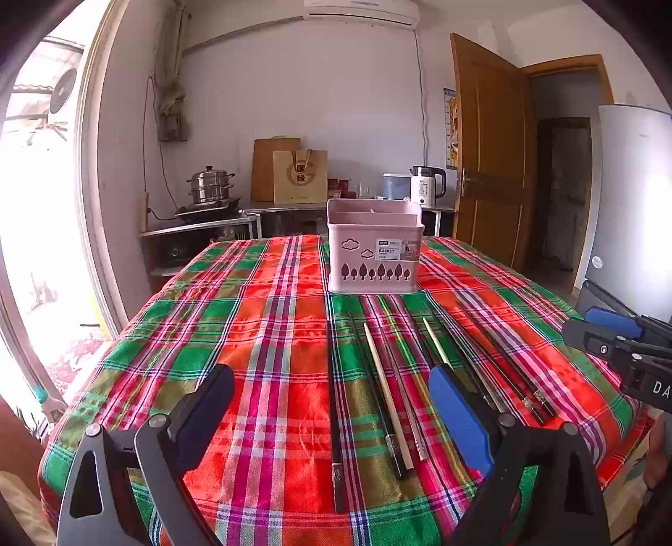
What distance is the spot at (x=354, y=187) from the camera at? Answer in cm. Digits only.
165
Is the spot at (x=531, y=299) less than 20 centimeters from the camera?
No
I need the actual distance from the spot at (x=474, y=93) to the spot at (x=115, y=288), not the on-screen one. Answer in cm. Digits only.
231
how far away is the spot at (x=239, y=145) from the spot at (x=378, y=412)
Answer in cm. Digits only.
179
